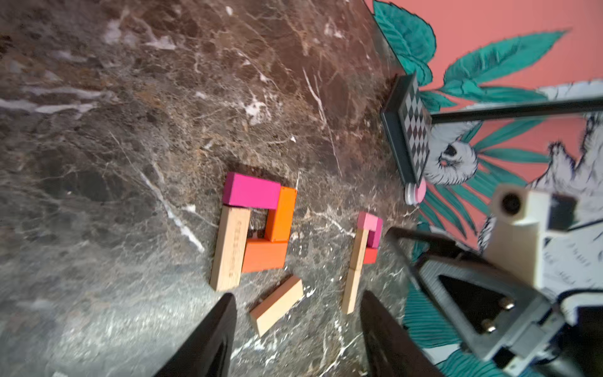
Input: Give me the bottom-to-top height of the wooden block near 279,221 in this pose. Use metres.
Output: It's 0.015 m tall.
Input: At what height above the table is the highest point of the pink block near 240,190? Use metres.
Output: Its top is 0.016 m up.
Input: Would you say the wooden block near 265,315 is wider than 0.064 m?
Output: Nope.
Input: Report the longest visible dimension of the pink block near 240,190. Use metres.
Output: About 0.061 m.
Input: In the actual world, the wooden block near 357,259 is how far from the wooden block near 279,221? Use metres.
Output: That's roughly 0.227 m.
